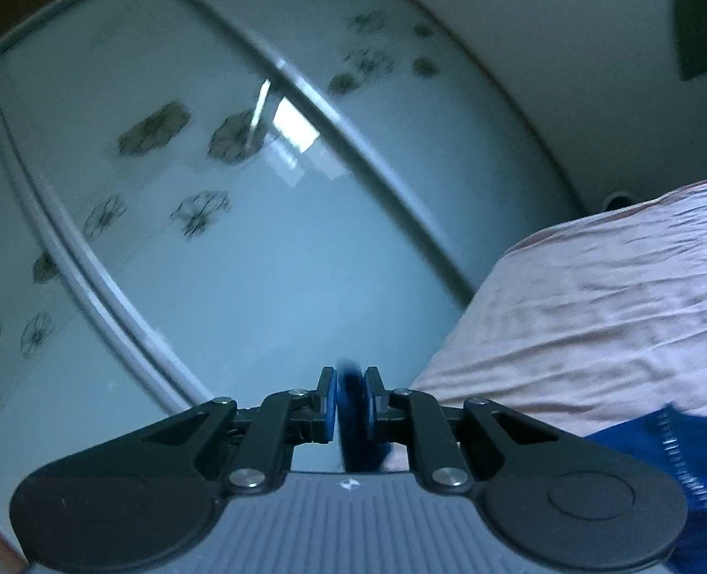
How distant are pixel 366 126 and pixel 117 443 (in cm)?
95.8

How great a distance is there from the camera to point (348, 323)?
0.81 m

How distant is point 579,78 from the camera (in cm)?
88.3

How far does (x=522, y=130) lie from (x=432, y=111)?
0.48m

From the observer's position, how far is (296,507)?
0.156 ft

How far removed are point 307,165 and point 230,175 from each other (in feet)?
0.64

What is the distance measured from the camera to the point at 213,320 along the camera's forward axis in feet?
2.30

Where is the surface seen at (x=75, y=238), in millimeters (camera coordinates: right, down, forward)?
(-634, -114, 593)

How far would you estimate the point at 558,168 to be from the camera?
122.3cm

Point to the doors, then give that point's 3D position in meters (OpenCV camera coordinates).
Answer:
(260, 262), at (-0.208, -0.056, 0.755)

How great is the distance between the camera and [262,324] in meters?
0.74

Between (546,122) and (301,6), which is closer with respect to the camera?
(301,6)

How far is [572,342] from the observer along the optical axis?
0.34 metres

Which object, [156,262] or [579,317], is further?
[156,262]

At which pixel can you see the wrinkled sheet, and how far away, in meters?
(584, 317), 0.356 meters

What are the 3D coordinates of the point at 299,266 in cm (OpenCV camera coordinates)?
(-12.4, -4.7, 78.8)

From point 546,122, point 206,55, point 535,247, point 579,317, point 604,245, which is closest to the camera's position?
point 579,317

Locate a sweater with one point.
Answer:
(630, 447)

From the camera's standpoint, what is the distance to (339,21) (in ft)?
2.99

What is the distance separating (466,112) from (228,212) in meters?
0.87
